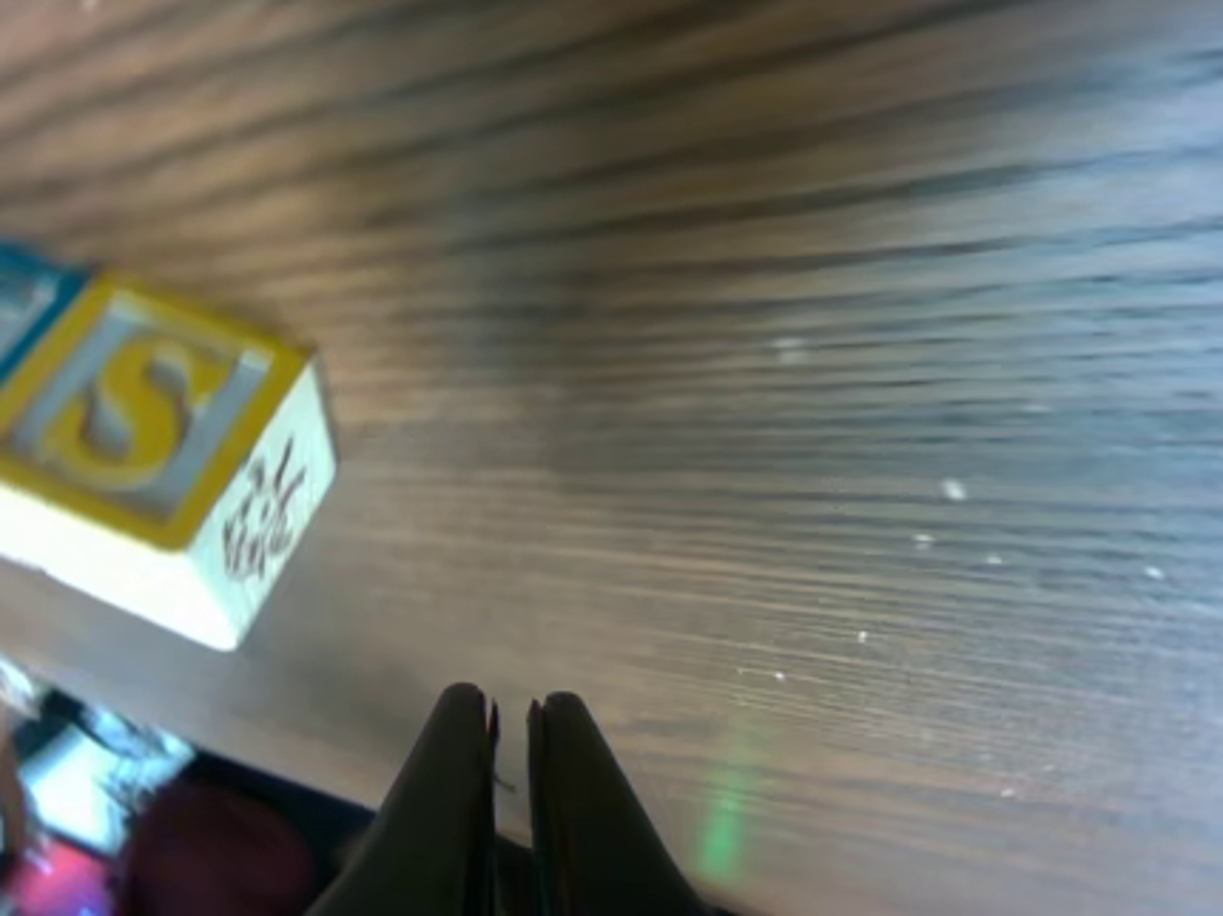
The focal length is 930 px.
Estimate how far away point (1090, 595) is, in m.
0.091
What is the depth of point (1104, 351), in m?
0.067
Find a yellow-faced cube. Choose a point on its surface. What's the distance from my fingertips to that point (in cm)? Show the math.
Where the fingertips would meet: pixel (536, 739), depth ≈ 9.5 cm
Yellow-faced cube: pixel (152, 433), depth ≈ 10.5 cm
Forward = object depth − fingertip depth = 10.5 − 9.5 = 1.0 cm
Right of the fingertips ≈ -4.4 cm
Down from the fingertips ≈ -3.1 cm
Distance = √(forward² + right² + down²) = √(1.0² + (-4.4)² + (-3.1)²) = 5.5 cm
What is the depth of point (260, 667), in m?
0.286
